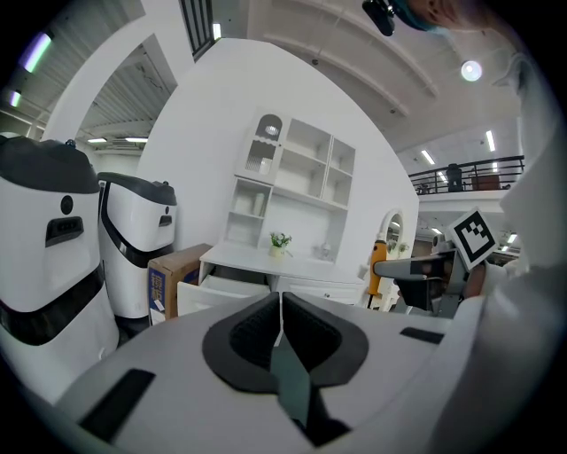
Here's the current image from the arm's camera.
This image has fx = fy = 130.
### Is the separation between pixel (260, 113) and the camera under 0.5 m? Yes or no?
No.

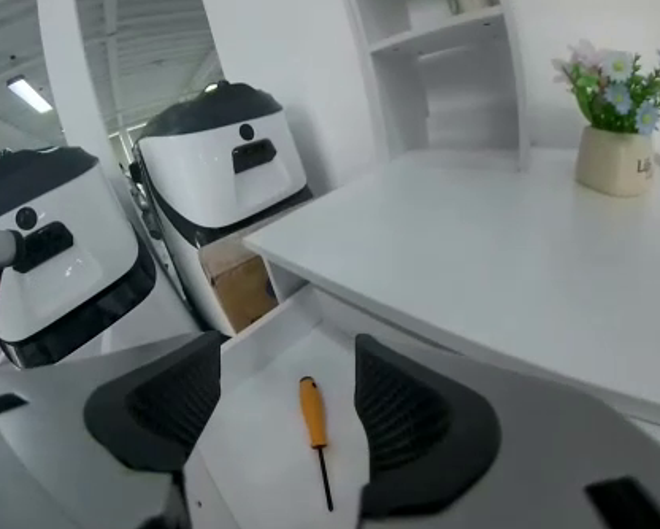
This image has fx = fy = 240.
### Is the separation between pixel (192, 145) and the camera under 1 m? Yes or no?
Yes.

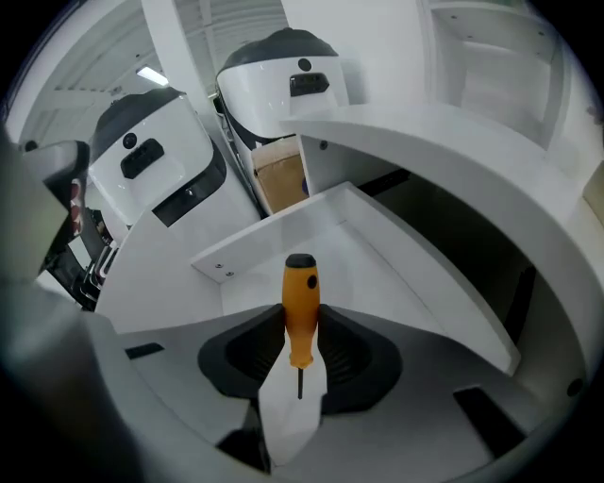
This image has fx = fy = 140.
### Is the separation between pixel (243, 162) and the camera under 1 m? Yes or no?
Yes.

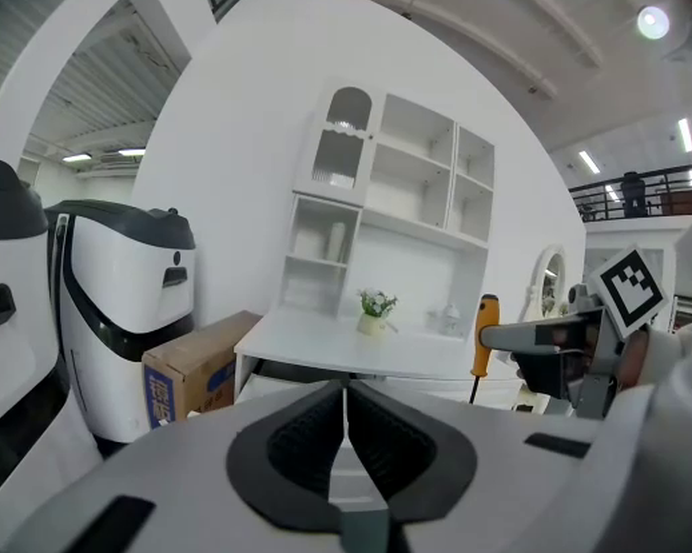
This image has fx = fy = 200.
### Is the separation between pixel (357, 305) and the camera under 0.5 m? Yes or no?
No.

